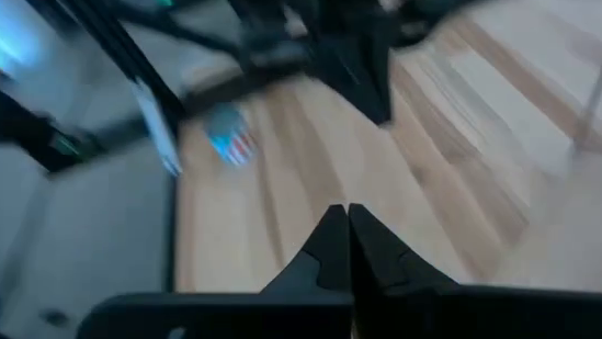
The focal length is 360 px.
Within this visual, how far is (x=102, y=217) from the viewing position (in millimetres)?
1935

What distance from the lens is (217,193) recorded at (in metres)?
0.53

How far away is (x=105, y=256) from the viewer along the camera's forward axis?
68.61 inches

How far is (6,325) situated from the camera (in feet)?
5.49

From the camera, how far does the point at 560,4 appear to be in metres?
0.54

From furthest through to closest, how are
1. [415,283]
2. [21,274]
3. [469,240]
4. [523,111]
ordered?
[21,274] → [523,111] → [469,240] → [415,283]

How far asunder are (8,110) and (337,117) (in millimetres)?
545

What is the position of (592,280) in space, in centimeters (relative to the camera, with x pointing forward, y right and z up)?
(27.3, 22.6, -8.6)

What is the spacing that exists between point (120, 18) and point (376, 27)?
412mm

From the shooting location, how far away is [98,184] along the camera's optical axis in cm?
214.2

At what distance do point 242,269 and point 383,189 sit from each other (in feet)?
0.64

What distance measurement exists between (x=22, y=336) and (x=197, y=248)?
1700 mm

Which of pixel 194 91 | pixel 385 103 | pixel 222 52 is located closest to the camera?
pixel 385 103

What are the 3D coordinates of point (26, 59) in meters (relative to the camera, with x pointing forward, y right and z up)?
(3.630, -2.824, 1.129)

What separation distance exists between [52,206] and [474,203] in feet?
8.05

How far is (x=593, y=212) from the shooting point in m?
0.30

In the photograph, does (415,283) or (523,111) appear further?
(523,111)

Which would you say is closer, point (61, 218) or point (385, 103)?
point (385, 103)

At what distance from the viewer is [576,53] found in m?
0.47

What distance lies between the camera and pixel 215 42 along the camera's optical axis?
0.60 meters

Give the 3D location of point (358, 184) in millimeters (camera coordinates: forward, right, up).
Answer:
(454, 72, -19)

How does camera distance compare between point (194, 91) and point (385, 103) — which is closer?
point (385, 103)

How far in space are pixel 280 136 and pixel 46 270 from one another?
1867 mm
